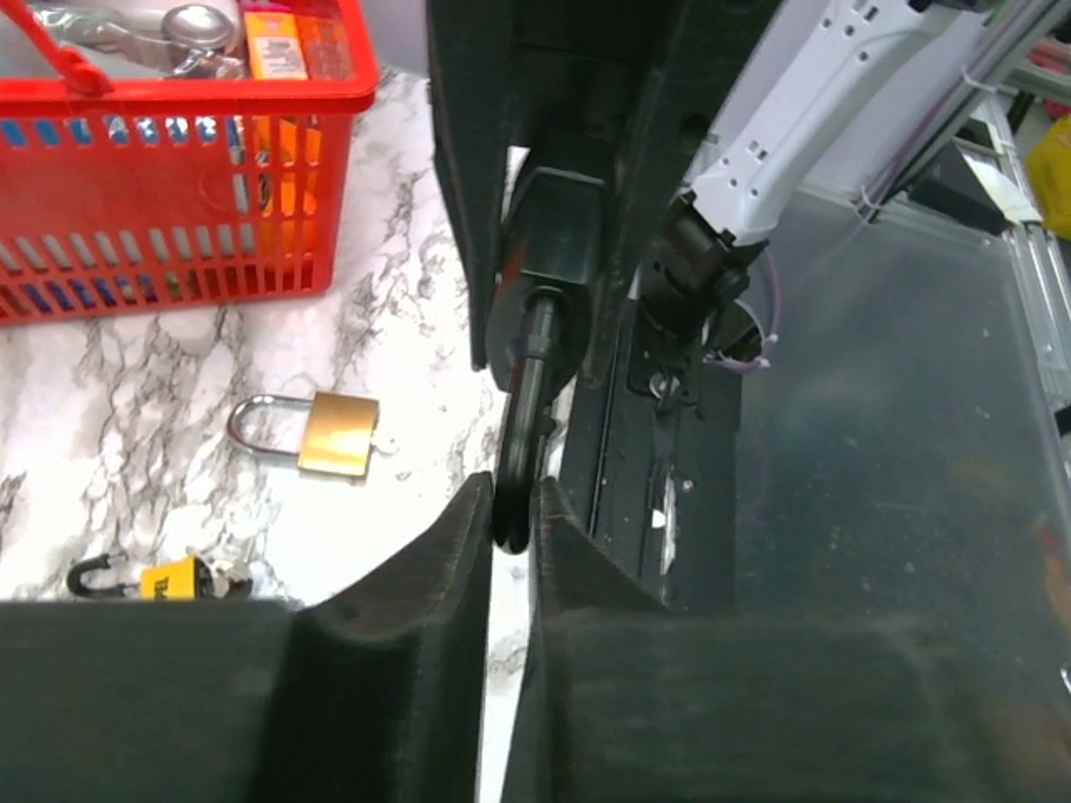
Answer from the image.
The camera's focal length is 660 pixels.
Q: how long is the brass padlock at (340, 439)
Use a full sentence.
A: The span of the brass padlock at (340, 439) along its longest direction is 12.3 cm.
